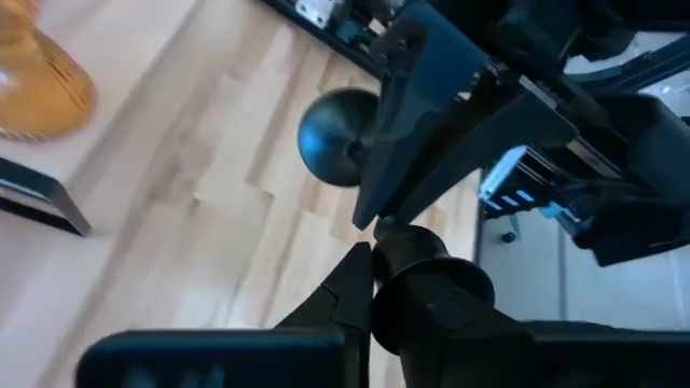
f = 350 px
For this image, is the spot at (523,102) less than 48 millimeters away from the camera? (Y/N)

N.

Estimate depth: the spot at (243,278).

~40.2 centimeters.

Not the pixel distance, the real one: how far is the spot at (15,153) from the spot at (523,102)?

~27.9 centimeters.

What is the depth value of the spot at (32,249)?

~31.4 centimeters.

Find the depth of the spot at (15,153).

~21.1 centimeters.

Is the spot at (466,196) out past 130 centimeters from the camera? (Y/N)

N.

